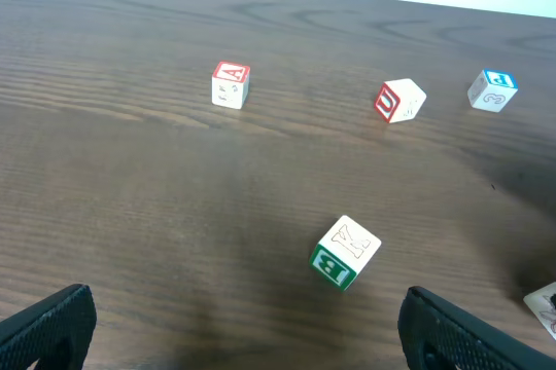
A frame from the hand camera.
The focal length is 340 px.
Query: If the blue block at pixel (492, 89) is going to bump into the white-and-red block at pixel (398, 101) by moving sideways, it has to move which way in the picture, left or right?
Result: left
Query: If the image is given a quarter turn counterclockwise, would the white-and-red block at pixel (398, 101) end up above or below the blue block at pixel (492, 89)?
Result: below
